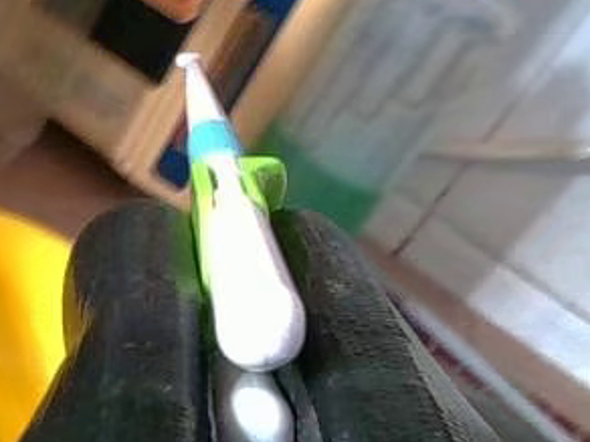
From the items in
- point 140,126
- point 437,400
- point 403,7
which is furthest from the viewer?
point 140,126

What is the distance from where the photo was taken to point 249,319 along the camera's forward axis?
6.9cm

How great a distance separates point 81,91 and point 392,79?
0.14 metres

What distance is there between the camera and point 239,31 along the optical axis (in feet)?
1.12

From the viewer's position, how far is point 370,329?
0.237 feet

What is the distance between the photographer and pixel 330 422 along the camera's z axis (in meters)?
0.07

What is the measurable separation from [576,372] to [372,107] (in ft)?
0.98

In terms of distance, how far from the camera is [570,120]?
0.51 meters

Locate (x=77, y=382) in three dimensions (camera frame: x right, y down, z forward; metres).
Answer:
(-0.017, 0.013, 0.063)

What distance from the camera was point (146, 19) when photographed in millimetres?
348

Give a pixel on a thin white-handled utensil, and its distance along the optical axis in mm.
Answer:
(235,253), 77 mm

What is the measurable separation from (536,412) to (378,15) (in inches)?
10.26

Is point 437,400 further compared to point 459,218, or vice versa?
point 459,218

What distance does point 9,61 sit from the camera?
0.32 metres

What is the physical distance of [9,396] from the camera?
22.1cm

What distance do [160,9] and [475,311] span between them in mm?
311

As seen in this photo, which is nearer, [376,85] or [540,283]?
[376,85]

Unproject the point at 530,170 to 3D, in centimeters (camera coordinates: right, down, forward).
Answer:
(14.2, -3.1, 52.2)
